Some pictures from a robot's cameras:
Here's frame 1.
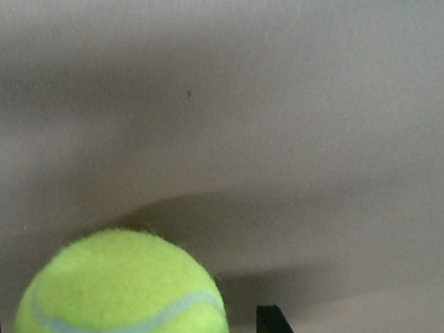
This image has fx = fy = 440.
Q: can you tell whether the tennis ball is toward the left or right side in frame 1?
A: left
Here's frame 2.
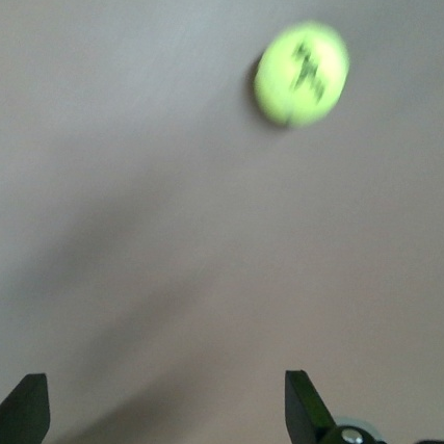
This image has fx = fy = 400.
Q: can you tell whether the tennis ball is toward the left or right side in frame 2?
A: right
